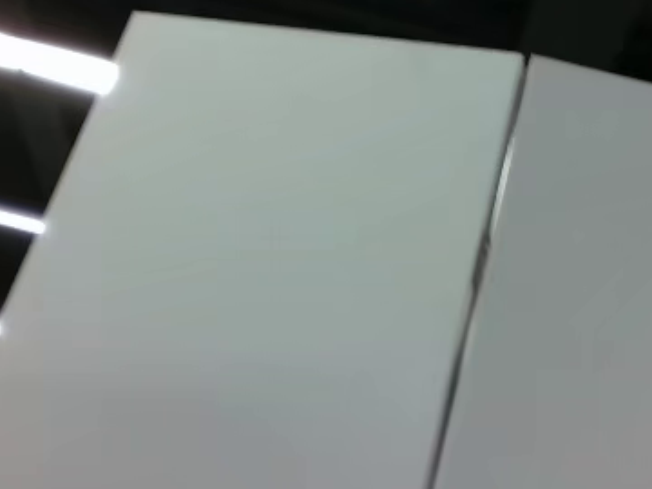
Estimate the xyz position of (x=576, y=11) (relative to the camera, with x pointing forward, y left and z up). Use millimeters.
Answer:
(3525, -813, 755)

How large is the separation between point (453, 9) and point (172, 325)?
2938 millimetres

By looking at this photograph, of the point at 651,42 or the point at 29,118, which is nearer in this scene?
the point at 651,42

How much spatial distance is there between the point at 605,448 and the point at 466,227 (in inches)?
8.33

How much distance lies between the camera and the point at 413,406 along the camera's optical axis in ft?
2.845

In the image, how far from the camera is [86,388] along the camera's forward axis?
90.8 centimetres

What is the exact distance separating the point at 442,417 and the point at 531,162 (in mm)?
242

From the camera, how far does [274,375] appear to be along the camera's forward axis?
89.1 cm

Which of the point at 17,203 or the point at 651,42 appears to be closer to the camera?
the point at 651,42

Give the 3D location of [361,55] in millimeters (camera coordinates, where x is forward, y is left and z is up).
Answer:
(1015, -33, 177)

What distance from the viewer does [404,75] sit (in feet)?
3.280

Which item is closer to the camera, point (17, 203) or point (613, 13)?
point (613, 13)

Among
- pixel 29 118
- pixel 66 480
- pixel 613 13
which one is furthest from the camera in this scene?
pixel 29 118

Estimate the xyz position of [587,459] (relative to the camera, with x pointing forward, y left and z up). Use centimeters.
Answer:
(84.2, -19.9, -16.3)

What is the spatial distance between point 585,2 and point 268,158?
274.2cm

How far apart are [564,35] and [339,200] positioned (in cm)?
288.5

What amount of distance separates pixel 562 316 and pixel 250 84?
357 millimetres

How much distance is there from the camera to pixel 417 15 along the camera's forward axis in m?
3.748

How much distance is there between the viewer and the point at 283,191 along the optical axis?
964mm

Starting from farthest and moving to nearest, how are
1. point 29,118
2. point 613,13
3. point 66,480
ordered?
point 29,118 → point 613,13 → point 66,480

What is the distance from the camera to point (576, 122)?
3.167ft

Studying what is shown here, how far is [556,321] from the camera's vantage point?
0.890 metres

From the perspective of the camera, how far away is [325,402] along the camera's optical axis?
0.876m
